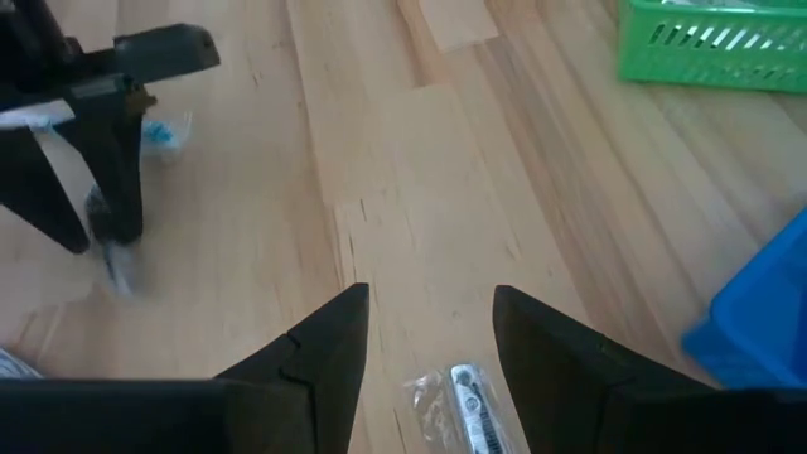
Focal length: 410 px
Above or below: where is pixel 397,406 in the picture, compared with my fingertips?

below

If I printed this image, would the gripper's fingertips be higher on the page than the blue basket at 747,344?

yes

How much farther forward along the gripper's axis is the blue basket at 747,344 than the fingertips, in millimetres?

10 millimetres

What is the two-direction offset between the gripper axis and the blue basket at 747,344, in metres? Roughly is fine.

0.10 metres right; 0.02 metres down

